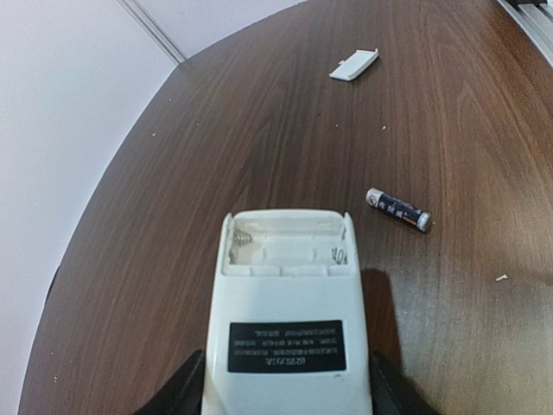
1. Which of these is closer to the viewer: the point at (64,367) or the point at (349,197)?
point at (349,197)
2. Which of these is closer to the viewer: the point at (121,155) or the point at (161,373)?
point at (161,373)
3. Which of these is closer to the viewer: the point at (181,310) or the point at (213,394)?
point at (213,394)
4. Tell me the distance from the viewpoint to the point at (319,35). Use centimetres. Just the number.
34.8
5. Length of the straight line joining the point at (161,373) and the point at (319,35), in centimetres? Just the number.
43.0
